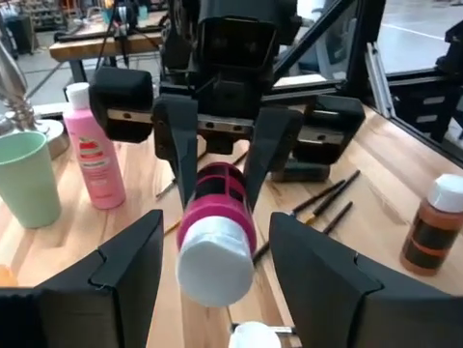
[request] what sideways move puts the gripper in line with the white cap at (x=214, y=260)? Roughly is fine.
[reply] left: 2 millimetres
[request] what sideways move puts the gripper in line with the magenta paint bottle at (x=217, y=235)? Roughly is fine.
[reply] left: 1 millimetre
[request] what sideways move puts the gripper in line with the cup at (x=21, y=164)?
A: right: 201 millimetres B: left: 201 millimetres
[reply] B: left: 201 millimetres
[request] Along the gripper's pointing direction, how far is the fingertip plane from the cup at (x=21, y=164)?
A: 923 millimetres B: 1819 millimetres C: 237 millimetres D: 468 millimetres
[reply] C: 237 millimetres
